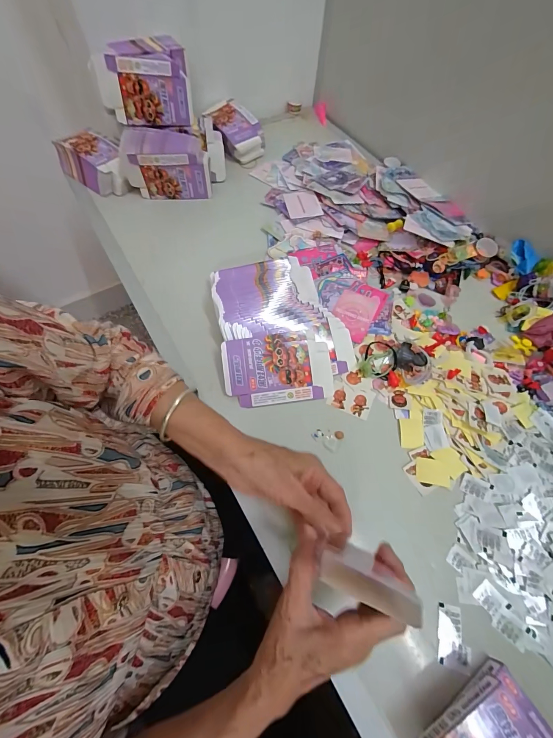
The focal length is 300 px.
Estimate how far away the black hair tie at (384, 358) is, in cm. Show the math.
Edges: (380, 340), (380, 379)
Actual size ≈ 5.6 cm
Size in the image = 379 − 340 = 39 px
Depth = focal length × actual size / size in the image = 300 × 5.6 / 39 = 43.1 cm
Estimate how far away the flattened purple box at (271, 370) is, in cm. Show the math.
Edges: (223, 375), (330, 363)
Actual size ≈ 15.0 cm
Size in the image = √((330 − 223)² + (375 − 363)²) = 108 px
Depth = focal length × actual size / size in the image = 300 × 15.0 / 108 = 41.7 cm
